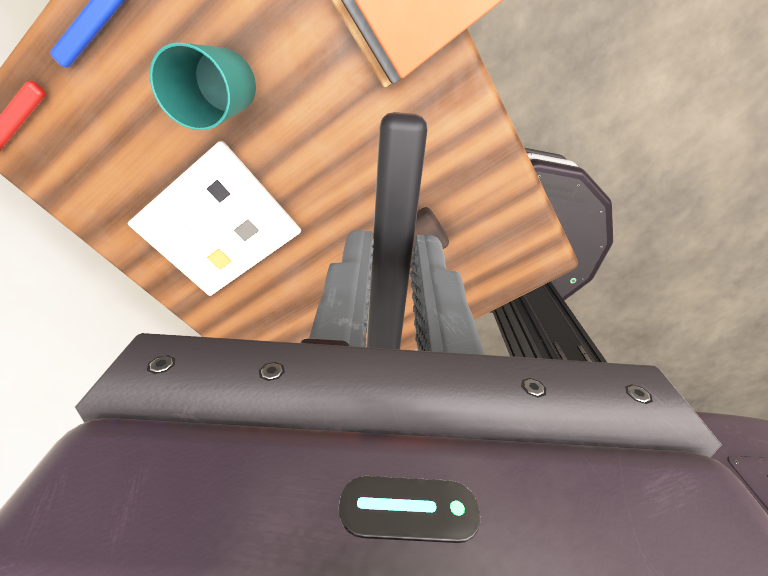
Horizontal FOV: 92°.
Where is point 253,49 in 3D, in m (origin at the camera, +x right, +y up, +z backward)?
(-0.135, 0.248, -0.387)

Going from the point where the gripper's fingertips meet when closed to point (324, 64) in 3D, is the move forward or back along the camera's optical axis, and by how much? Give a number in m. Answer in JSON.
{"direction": "forward", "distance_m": 0.231}

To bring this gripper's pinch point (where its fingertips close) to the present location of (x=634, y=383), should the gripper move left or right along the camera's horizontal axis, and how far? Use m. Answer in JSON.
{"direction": "right", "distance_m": 0.047}

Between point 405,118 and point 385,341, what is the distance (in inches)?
4.10

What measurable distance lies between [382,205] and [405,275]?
0.035m

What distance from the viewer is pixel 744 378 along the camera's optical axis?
1793 mm

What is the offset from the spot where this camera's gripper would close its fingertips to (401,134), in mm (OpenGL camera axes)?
(3, 41, 27)

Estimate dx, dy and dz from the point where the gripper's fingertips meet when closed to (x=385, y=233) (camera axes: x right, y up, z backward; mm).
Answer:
(-3, 8, 6)

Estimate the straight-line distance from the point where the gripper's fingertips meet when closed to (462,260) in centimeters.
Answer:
37.2

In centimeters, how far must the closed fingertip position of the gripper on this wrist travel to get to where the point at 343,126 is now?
31.7

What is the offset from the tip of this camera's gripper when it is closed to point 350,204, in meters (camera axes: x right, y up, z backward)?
(-0.047, 0.091, -0.314)

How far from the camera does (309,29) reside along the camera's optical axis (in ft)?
1.239

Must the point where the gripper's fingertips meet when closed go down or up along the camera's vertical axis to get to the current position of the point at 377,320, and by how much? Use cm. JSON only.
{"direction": "down", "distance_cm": 3.1}

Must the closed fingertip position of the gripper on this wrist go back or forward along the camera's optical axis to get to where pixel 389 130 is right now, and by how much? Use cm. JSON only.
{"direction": "back", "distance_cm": 2.8}

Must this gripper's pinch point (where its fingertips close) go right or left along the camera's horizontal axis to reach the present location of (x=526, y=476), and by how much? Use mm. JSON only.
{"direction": "right", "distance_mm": 18}

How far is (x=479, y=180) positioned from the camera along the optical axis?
45.9cm

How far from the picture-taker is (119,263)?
52.7 cm

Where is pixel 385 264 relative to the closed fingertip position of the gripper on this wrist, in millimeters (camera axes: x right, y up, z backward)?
(-3, -5, -2)

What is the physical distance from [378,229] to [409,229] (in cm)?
1.3

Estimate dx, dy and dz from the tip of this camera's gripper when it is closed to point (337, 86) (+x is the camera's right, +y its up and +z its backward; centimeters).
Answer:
(-5.4, 20.3, -24.2)
